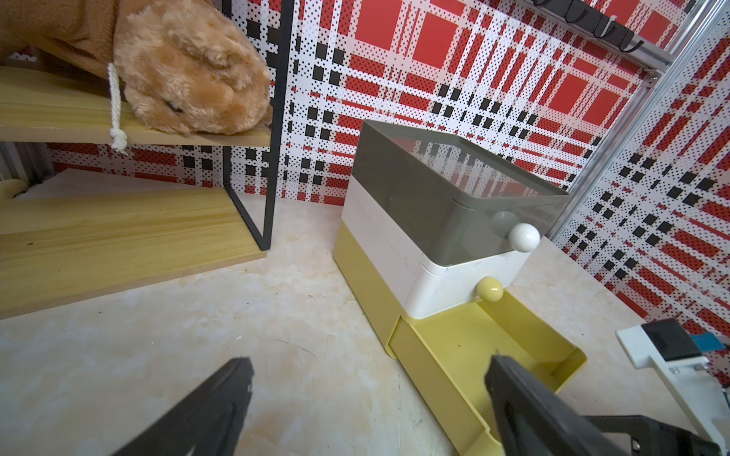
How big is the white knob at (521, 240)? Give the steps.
Actual size: about 2.8 cm
Endpoints: (514, 248), (534, 227)
Size in pixels = sqrt((534 - 514)^2 + (248 - 227)^2) = 29 px
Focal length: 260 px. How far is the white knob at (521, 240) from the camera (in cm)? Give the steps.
Distance from the camera = focal length * actual size / size in pixels = 260 * 2.8 / 29 = 25.1 cm
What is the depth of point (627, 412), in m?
0.350
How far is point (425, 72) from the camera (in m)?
0.509
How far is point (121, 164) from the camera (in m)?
0.465
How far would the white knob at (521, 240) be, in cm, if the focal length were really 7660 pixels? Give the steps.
Distance from the camera = focal length * actual size / size in pixels = 7660 * 2.8 / 29 = 739.6 cm
